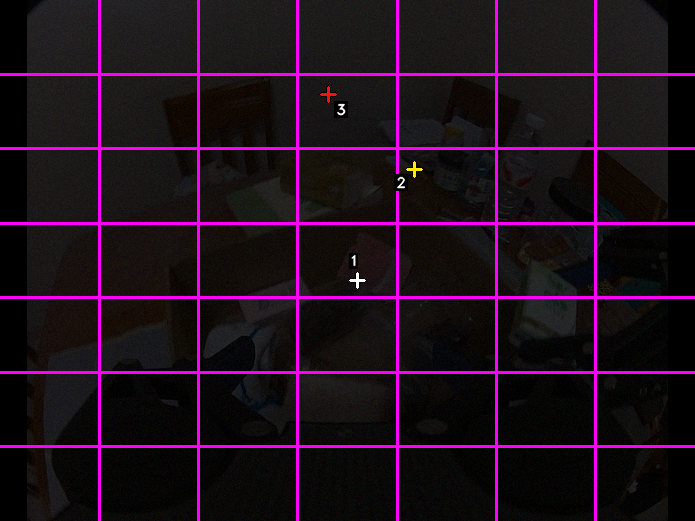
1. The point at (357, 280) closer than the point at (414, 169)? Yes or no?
yes
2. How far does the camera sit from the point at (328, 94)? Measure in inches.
approx. 41.2 in
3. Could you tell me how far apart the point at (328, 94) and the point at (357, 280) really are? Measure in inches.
approx. 40.0 in
